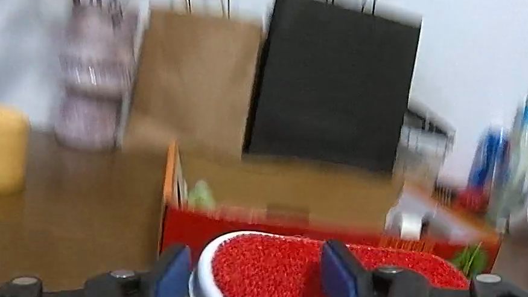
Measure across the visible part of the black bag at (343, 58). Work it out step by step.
Actual span ≈ 26.2 cm
Edge pixels: (261, 46), (413, 69)
Apparent span = √((413 − 261)² + (69 − 46)²) = 154 px
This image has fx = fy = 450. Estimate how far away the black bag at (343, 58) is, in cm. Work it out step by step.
Depth = focal length × actual span ÷ apparent span = 450 × 26.2 ÷ 154 = 76.6 cm
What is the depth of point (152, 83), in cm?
76.2
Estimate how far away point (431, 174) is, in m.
0.786
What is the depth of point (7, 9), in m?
0.762
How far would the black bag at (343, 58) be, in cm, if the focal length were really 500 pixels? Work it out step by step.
Depth = focal length × actual span ÷ apparent span = 500 × 26.2 ÷ 154 = 85.1 cm
